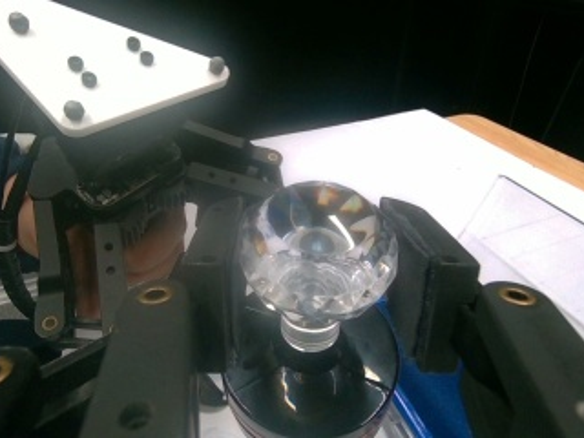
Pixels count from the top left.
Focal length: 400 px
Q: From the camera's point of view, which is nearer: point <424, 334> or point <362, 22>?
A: point <424, 334>
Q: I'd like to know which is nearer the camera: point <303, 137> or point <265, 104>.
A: point <303, 137>
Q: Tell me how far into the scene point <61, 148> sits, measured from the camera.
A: around 6.0 inches
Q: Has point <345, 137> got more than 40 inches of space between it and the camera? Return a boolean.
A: false
